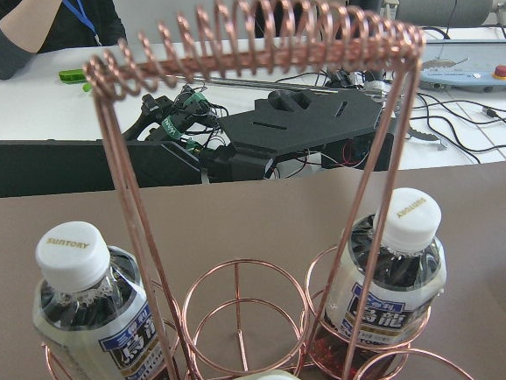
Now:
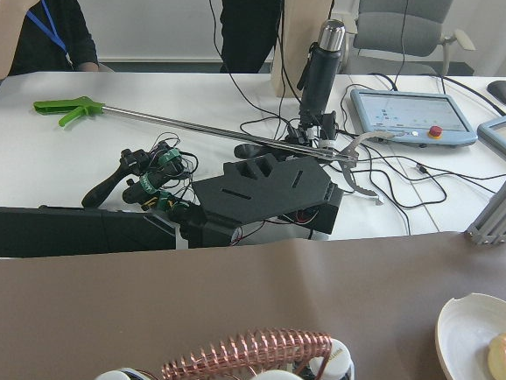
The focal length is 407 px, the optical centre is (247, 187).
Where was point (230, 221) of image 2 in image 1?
[263, 151]
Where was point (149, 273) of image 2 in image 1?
[169, 208]
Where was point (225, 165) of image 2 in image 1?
[256, 101]
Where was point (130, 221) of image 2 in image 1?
[146, 151]
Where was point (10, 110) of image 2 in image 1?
[35, 82]
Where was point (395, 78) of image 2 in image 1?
[446, 29]
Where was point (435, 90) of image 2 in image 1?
[495, 38]
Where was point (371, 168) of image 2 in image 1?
[428, 115]
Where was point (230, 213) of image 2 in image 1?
[263, 142]
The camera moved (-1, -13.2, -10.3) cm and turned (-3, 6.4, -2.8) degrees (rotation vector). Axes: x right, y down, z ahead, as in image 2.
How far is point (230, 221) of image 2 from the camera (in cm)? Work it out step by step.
Match in image 1: (263, 151)
Lens distortion: small
Without the rotation = (263, 151) rotated by (3, -6.4, 2.8) degrees = (220, 129)
Disparity in y = 129 − 221 = -92 px
Pixels from centre = 129 − 187 = -58 px
Depth = (focal length × move down − pixels from centre × move ahead) / disparity = (407 × (-13.2) − (-58) × (-10.3)) / (-92) = (-5372.4 − 597.4) / (-92) = -5969.8 / (-92) = 64.9 cm
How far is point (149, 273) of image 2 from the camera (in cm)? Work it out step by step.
Match in image 1: (169, 208)
Lens distortion: small
Without the rotation = (169, 208) rotated by (3, -6.4, 2.8) degrees = (120, 182)
Disparity in y = 182 − 273 = -91 px
Pixels from centre = 182 − 187 = -5 px
Depth = (focal length × move down − pixels from centre × move ahead) / disparity = (407 × (-13.2) − (-5) × (-10.3)) / (-91) = (-5372.4 − 51.5) / (-91) = -5423.9 / (-91) = 59.6 cm
